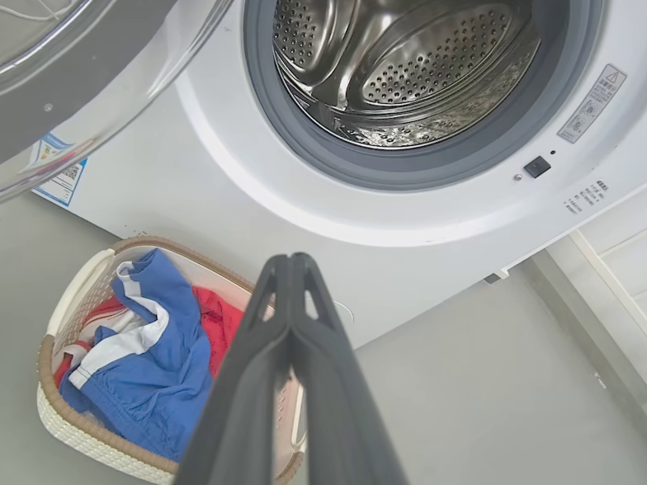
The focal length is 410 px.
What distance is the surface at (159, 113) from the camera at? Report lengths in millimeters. 443 mm from the camera.
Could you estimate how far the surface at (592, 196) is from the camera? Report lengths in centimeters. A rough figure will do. Roughly 48 cm.
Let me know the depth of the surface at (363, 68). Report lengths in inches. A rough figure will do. Estimated at 31 in.
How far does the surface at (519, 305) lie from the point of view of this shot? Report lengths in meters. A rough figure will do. 1.49 m or so.
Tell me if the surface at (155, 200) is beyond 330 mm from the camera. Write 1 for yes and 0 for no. 1
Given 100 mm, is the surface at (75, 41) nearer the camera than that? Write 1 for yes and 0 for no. 0
